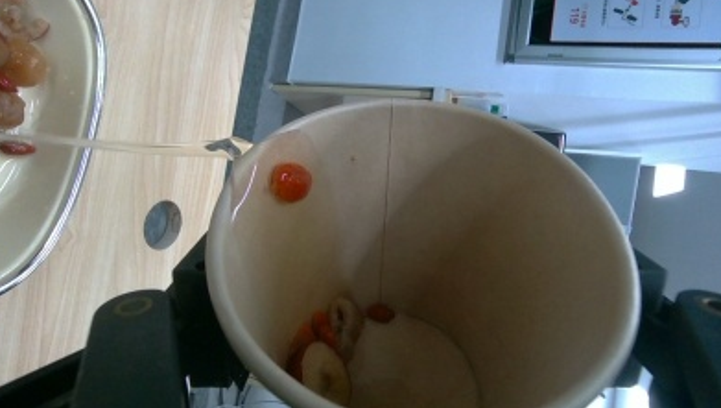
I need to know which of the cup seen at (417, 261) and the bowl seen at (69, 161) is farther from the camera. bowl
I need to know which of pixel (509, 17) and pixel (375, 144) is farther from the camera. pixel (509, 17)
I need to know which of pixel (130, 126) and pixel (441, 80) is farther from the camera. pixel (441, 80)
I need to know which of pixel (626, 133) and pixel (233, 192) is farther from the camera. pixel (626, 133)
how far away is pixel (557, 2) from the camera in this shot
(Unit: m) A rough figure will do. 1.33
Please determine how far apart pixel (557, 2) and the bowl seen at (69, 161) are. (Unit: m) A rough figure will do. 1.55
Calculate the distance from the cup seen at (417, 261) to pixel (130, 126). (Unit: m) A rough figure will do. 0.32
